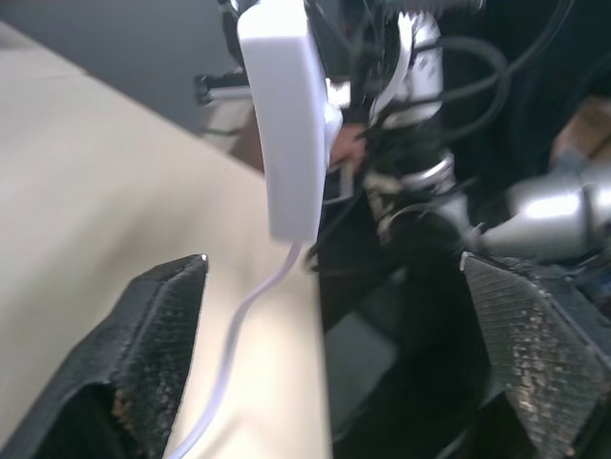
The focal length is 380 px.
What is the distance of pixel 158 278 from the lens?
3.00 inches

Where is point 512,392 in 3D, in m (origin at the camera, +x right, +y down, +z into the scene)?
(0.043, 0.033, 0.077)

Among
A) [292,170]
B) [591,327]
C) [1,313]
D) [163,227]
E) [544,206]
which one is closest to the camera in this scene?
[591,327]

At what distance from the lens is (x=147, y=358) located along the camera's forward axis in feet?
0.210

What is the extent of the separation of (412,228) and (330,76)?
22.9cm

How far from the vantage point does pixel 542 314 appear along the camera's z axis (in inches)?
2.67

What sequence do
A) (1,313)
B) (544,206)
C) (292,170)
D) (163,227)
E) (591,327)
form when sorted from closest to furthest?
1. (591,327)
2. (292,170)
3. (1,313)
4. (544,206)
5. (163,227)

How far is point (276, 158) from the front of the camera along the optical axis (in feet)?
0.302

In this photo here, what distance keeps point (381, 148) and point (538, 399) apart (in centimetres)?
23.3

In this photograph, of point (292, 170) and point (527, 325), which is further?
point (292, 170)

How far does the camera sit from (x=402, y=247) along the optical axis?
324mm

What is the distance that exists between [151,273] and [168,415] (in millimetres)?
28

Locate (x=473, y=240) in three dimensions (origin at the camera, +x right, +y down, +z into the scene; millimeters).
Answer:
(131, 7, 294)

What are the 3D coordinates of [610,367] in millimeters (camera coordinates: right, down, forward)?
(45, 20, 55)

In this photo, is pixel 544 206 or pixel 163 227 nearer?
pixel 544 206

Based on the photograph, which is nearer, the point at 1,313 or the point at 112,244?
the point at 1,313

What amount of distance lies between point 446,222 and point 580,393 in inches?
9.84

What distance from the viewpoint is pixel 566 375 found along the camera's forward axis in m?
0.063

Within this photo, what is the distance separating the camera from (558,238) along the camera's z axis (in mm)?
268

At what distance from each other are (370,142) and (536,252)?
0.147 m

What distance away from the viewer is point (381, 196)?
30.8cm

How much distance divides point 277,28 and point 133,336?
66 mm

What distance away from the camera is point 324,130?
90 millimetres
